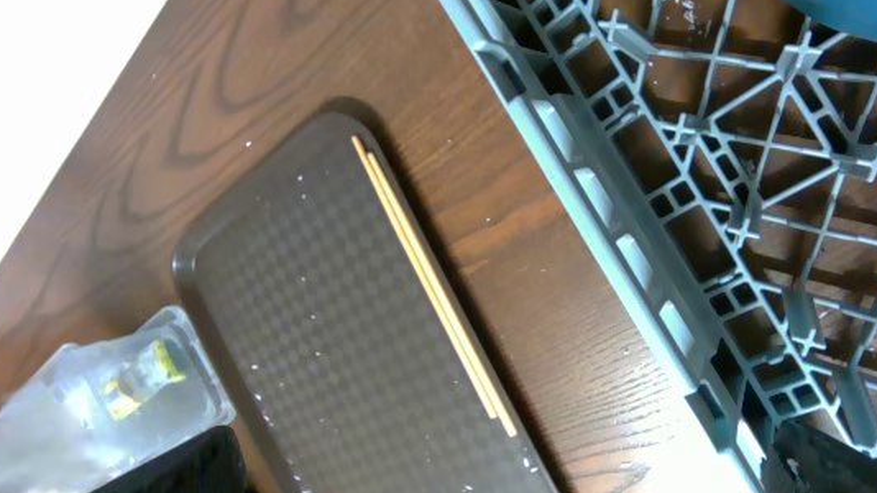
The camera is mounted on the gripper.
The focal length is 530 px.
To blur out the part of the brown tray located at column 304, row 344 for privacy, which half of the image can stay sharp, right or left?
right
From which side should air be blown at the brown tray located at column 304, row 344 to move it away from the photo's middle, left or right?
right
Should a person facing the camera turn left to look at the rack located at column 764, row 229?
yes
